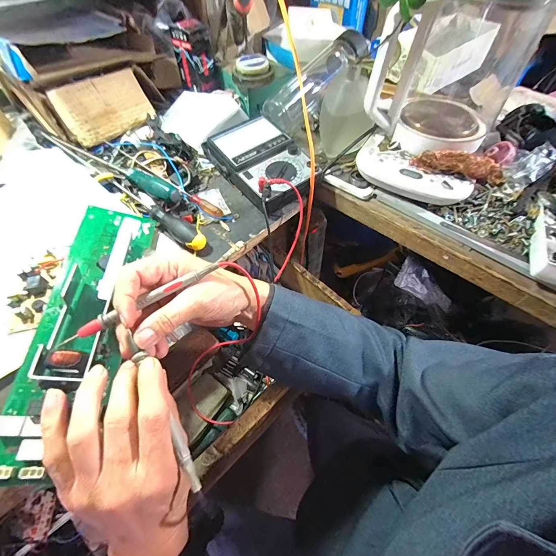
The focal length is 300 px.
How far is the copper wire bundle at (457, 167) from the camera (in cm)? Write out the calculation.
Opposite edges: (411, 158), (502, 172)
Actual size across the line of sight ≈ 13.0 cm
Size in the image = √((502 − 411)² + (172 − 158)²) = 92 px
Depth = focal length × actual size / size in the image = 300 × 13.0 / 92 = 42.4 cm
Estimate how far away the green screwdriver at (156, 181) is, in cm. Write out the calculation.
Opposite edges: (39, 133), (181, 199)
Actual size across the line of sight ≈ 25.0 cm
Size in the image = √((181 − 39)² + (199 − 133)²) = 157 px
Depth = focal length × actual size / size in the image = 300 × 25.0 / 157 = 47.8 cm
